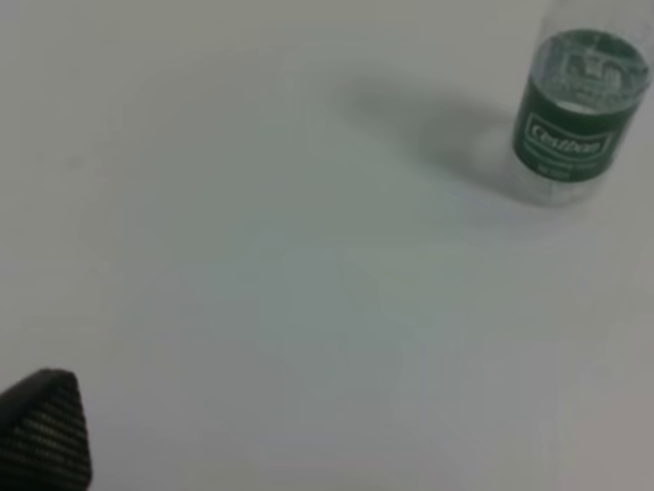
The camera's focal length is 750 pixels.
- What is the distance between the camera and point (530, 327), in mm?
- Approx. 377 millimetres
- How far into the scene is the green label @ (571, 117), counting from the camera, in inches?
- Approx. 14.5 inches
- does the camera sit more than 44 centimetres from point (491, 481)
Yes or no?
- No
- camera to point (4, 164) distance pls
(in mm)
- Approx. 443 millimetres
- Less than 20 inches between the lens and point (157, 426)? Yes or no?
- Yes
